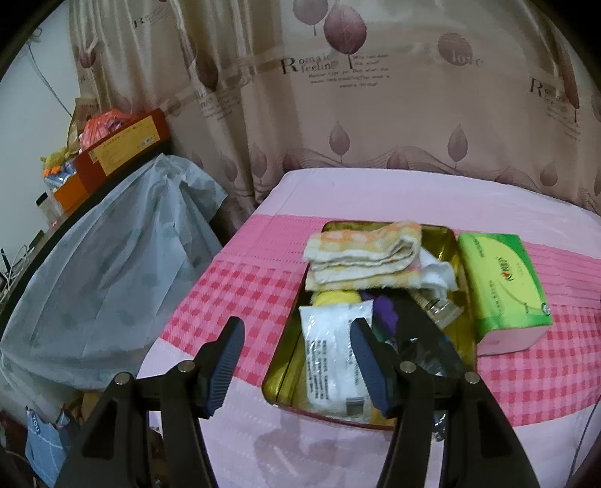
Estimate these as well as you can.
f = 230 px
What is the Euclidean distance between the grey plastic cover at pixel (113,270) and the spot at (336,203)? (Unit: millimeters) Just the number.
656
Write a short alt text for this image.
Black gripper fingers in front of an open gold tin full of small items on a pink checked tablecloth.
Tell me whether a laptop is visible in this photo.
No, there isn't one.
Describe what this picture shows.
Two black gripper arms reach toward a table with a pink and white cloth, where an open gold tin of assorted items sits beside a green box, with a leaf-patterned curtain behind and a covered surface holding clutter to the left.
So how far away from us is the spot at (251,192) in this picture? (Unit: millimeters) Just the number.
616
